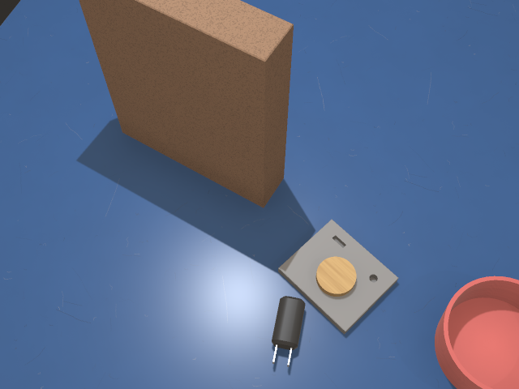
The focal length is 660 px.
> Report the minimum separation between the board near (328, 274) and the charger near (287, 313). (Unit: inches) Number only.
0.3
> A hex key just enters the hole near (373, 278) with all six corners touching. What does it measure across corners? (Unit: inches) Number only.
0.3
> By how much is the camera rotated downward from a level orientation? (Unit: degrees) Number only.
62
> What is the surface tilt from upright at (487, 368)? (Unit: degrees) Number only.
90
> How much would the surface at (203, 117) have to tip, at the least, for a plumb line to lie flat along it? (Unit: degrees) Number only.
0
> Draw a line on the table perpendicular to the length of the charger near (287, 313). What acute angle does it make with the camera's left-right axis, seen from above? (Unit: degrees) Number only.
12
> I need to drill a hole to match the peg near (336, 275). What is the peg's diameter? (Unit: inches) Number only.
1.4
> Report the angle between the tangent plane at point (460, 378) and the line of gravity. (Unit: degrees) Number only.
3
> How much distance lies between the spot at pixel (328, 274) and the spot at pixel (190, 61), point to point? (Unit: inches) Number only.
8.9
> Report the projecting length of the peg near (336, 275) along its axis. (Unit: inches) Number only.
0.3
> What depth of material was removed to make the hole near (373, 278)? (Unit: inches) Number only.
0.3
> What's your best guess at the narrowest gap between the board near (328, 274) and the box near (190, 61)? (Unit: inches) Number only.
2.2
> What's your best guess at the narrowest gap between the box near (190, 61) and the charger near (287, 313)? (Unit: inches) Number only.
3.7
